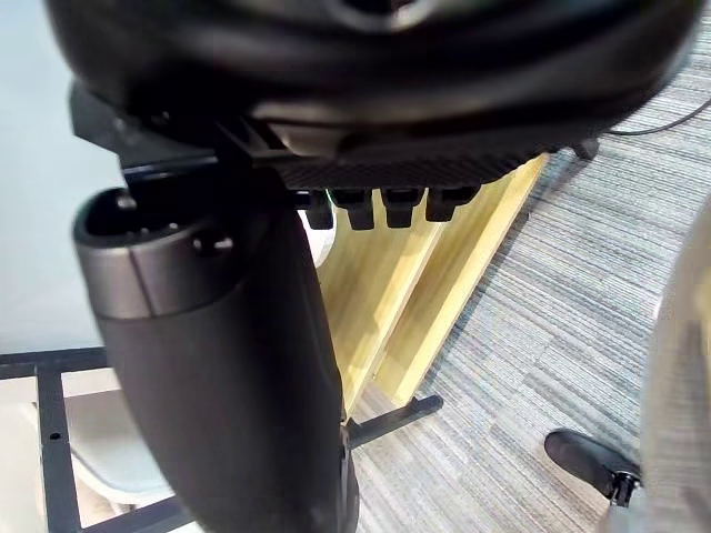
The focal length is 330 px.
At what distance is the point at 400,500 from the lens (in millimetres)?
727

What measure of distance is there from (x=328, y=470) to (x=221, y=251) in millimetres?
52

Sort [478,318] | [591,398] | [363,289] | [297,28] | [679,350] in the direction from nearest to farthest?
[297,28], [679,350], [363,289], [591,398], [478,318]

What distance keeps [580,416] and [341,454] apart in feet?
1.923

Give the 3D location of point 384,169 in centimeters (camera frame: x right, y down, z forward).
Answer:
(0.4, -1.9, 6.2)

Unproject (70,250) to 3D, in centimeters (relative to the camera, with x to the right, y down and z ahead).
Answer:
(-31.7, -2.2, 35.6)

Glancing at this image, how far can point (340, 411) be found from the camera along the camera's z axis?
77 mm

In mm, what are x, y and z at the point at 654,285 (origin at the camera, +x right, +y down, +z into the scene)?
(411, 21, 465)

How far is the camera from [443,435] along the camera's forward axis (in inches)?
26.20

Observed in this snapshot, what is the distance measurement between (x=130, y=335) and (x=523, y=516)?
725 mm

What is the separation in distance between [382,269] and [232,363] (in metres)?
0.367

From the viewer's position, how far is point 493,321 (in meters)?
0.612

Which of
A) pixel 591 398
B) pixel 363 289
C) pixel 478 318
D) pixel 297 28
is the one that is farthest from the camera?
pixel 478 318

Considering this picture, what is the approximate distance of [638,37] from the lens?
3.9 cm

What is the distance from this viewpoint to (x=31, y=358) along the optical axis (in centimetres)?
38.4

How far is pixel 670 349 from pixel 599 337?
1.451 ft

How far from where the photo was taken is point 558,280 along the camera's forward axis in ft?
1.789

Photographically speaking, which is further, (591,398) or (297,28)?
(591,398)

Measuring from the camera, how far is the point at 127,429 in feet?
2.131

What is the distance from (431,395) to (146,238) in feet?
2.264

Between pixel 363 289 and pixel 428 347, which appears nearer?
pixel 363 289

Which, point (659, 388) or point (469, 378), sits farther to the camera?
point (469, 378)

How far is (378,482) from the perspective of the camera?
0.772m
